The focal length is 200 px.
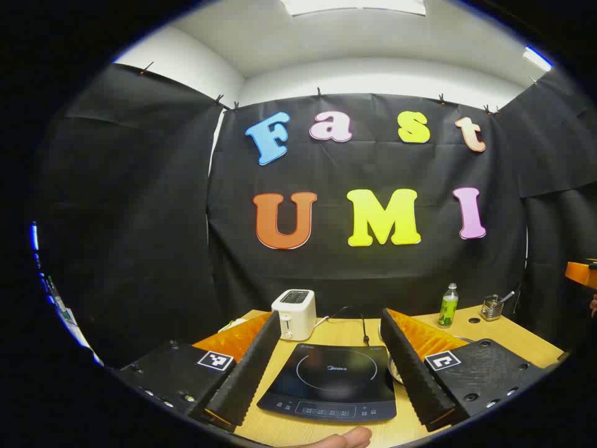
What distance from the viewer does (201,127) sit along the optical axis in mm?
1049

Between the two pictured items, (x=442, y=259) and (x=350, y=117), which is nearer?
(x=442, y=259)

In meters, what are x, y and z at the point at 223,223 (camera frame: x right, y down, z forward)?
(-0.432, -0.004, 1.086)

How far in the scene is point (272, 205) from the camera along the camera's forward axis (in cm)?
104.2

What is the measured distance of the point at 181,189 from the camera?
3.158ft

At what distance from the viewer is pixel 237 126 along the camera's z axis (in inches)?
45.64

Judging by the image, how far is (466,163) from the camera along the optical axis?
0.807 meters

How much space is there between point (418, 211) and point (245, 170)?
0.986 meters

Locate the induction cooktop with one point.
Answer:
(330, 382)

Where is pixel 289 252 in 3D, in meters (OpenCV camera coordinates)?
(-0.048, 0.163, 0.988)

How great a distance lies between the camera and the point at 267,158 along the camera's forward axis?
3.563 ft

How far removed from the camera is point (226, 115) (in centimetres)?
119.5

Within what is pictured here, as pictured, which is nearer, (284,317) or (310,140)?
(284,317)

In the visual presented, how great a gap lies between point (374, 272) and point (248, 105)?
4.872 feet

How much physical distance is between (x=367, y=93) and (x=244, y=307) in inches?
66.62

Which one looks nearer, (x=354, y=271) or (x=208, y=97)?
(x=354, y=271)

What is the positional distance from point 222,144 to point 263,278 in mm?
980

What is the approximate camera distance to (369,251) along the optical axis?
901mm
